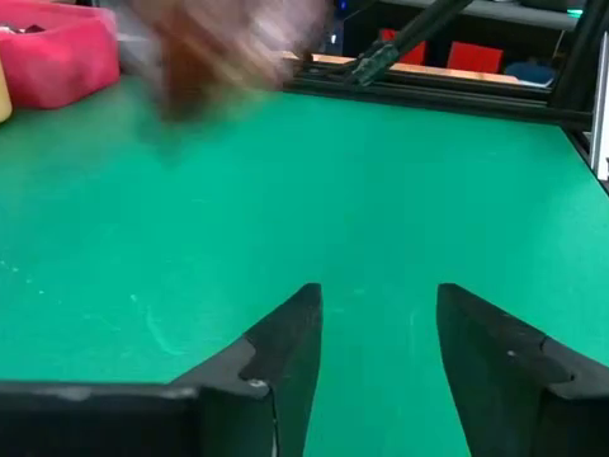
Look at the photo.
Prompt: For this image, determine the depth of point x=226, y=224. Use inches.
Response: 10.3 inches

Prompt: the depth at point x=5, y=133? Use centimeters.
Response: 35.1 centimeters

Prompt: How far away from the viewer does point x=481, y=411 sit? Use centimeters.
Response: 7.6 centimeters

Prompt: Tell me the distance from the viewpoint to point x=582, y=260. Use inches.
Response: 9.5 inches

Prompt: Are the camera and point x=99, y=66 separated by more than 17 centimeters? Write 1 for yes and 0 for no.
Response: 1

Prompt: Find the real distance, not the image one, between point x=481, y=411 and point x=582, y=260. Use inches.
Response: 8.5 inches

